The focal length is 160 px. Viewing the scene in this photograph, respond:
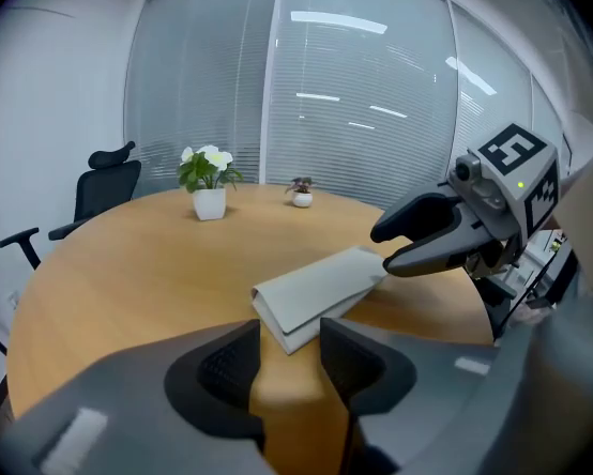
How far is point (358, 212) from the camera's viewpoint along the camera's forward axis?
0.509 metres

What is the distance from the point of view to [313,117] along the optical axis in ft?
2.369

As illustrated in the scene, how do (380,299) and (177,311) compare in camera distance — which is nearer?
(177,311)

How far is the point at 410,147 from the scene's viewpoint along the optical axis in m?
0.747

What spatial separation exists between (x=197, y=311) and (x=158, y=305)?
0.046 meters

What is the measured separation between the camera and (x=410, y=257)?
0.130 meters

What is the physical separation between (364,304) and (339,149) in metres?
0.844

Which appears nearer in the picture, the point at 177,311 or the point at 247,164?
the point at 177,311

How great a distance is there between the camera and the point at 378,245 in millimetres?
302

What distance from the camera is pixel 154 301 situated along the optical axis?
129 mm

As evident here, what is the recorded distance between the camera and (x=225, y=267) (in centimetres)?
19.5

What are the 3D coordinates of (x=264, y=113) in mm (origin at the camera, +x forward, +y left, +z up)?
(700, 156, 630)

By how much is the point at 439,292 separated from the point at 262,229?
317mm

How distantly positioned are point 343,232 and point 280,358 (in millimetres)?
281

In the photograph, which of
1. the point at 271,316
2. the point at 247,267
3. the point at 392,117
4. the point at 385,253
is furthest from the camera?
the point at 392,117

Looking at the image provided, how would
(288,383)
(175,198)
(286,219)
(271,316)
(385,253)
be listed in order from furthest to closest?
(175,198) > (286,219) > (385,253) > (271,316) > (288,383)

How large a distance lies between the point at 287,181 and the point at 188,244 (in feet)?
2.395

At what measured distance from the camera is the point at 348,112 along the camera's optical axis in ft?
2.303

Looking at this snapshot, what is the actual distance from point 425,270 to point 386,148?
0.912 m

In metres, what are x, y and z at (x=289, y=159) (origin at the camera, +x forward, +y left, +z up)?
(0.824, 0.036, 0.419)

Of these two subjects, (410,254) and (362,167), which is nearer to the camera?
(410,254)

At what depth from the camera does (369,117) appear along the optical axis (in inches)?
27.61

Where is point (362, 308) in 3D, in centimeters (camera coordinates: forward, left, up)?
(15.7, -7.1, -7.6)
